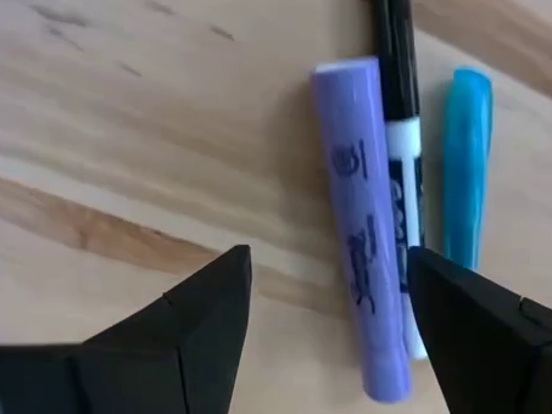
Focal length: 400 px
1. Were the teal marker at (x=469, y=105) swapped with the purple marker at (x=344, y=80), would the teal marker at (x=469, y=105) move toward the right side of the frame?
no
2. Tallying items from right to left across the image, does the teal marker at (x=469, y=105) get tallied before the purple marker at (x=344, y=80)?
yes
